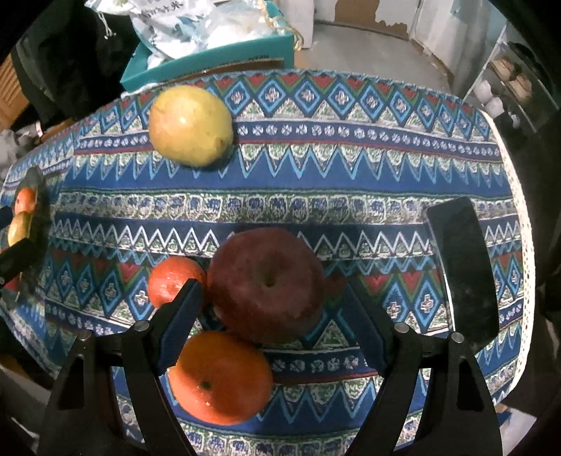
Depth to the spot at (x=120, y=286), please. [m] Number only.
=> 0.159
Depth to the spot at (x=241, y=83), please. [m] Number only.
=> 0.195
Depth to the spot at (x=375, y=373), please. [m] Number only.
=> 0.129
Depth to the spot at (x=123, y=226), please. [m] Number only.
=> 0.175
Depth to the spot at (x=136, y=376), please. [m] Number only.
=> 0.044
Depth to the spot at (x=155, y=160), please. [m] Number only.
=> 0.194
